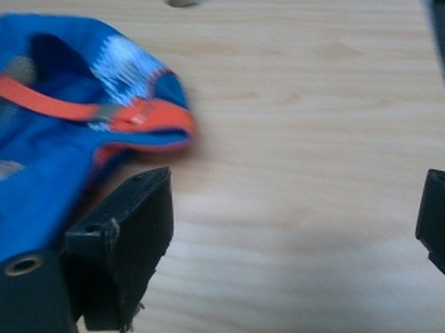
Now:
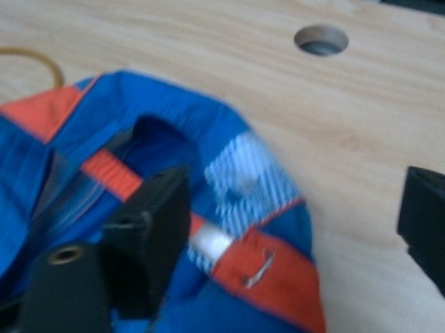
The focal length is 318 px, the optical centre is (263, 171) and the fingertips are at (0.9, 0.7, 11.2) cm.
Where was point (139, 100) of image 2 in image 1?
[25, 29]
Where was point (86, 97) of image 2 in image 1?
out of view
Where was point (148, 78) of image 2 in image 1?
[31, 15]
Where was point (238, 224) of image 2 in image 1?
[129, 100]
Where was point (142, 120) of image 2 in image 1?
[30, 42]
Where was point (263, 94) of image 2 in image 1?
[142, 37]
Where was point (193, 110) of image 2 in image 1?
[71, 28]
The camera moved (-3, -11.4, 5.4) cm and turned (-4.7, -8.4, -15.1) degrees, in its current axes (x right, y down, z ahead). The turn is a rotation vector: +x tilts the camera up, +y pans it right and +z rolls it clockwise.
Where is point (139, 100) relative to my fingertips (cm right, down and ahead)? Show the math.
In image 1: (25, 29)
Lens distortion: small
Without the rotation = (25, 29) rotated by (4.7, 8.4, 15.1) degrees = (127, -40)
Parallax in y = -40 - 100 = -140 px
Pixels from centre = -40 - 171 = -211 px
Depth = (focal length * move down - pixels from centre * move ahead) / parallax = (318 * (-11.4) - (-211) * 5.4) / (-140) = (-3625.2 - (-1139.4)) / (-140) = -2485.8 / (-140) = 17.8 cm
Right of the camera = (x - centre x) * depth / focal length = (139 - 263) * 17.8 / 318 = -6.9 cm
Down from the camera = (y - centre y) * depth / focal length = (100 - 171) * 17.8 / 318 = -4.0 cm
Offset = (right, down, depth) - fingertips = (-6.9, -4.0, 17.8) - (0.9, 0.7, 11.2) = (-7.8, -4.7, 6.6) cm
Between the fingers? no
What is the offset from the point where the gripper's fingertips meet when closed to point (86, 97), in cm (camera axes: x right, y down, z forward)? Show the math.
In image 1: out of view, so can't triangulate
Depth ≈ 17.7 cm
Right of the camera = (x - centre x) * depth / focal length = (86 - 263) * 17.7 / 318 = -9.9 cm
Down from the camera = (y - centre y) * depth / focal length = (97 - 171) * 17.7 / 318 = -4.1 cm
Offset = (right, down, depth) - fingertips = (-9.9, -4.1, 17.7) - (0.9, 0.7, 11.2) = (-10.8, -4.8, 6.5) cm
Between the fingers? no
